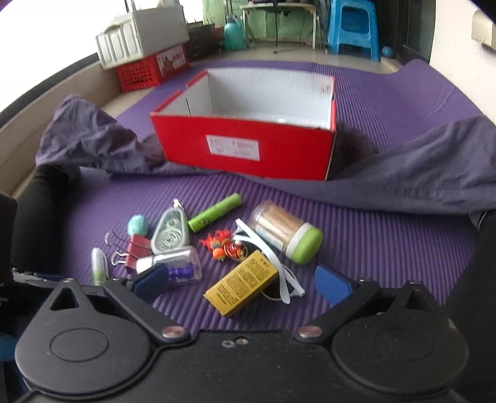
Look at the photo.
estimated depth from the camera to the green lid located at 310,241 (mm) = 233
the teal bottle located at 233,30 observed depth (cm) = 119
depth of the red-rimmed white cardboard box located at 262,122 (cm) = 27
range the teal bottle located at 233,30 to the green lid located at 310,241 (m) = 1.57
